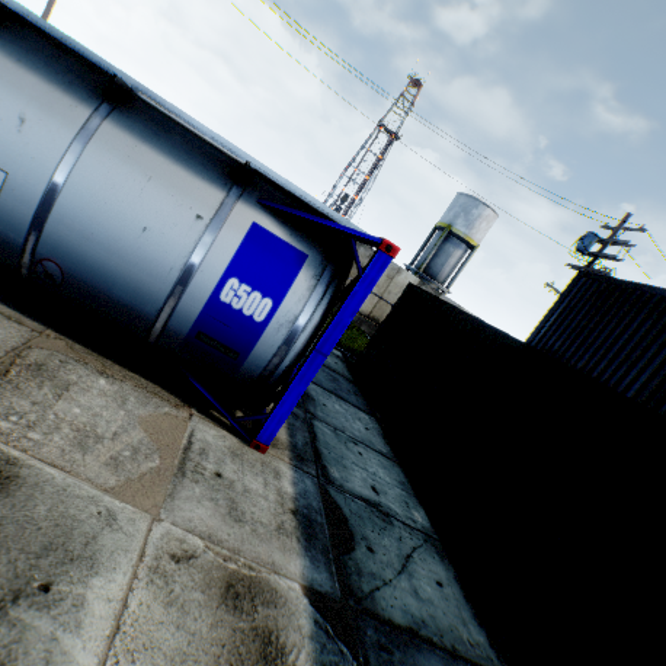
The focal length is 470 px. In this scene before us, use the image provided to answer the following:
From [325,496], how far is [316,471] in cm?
51

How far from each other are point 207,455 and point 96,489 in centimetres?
151

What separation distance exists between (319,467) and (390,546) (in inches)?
53.7

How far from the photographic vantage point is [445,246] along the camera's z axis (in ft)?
137

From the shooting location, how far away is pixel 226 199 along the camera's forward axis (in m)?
5.18

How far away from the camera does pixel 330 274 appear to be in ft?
18.2

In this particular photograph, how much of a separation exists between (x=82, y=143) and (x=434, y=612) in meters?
6.20

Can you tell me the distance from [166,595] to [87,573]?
22.1 inches

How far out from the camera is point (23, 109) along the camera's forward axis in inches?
178

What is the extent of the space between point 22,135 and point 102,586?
172 inches

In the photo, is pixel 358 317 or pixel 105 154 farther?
pixel 358 317

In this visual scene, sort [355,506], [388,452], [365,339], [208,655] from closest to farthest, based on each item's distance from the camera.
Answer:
1. [208,655]
2. [355,506]
3. [388,452]
4. [365,339]

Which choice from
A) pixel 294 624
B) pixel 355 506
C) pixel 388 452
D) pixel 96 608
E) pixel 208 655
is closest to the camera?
pixel 96 608

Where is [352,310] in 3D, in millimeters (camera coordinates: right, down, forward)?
(204, -268, 5506)

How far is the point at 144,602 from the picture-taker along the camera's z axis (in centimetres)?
300

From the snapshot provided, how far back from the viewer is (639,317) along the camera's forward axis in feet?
39.5

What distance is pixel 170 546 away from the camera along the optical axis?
11.7ft

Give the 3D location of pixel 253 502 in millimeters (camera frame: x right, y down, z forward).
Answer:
(-843, 1760, 4781)

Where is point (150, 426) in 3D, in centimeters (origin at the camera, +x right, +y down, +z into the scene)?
(-198, 101, 484)

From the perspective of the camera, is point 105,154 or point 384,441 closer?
point 105,154

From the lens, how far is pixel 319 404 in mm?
8938

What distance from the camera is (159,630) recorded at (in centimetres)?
289

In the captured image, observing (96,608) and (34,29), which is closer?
(96,608)
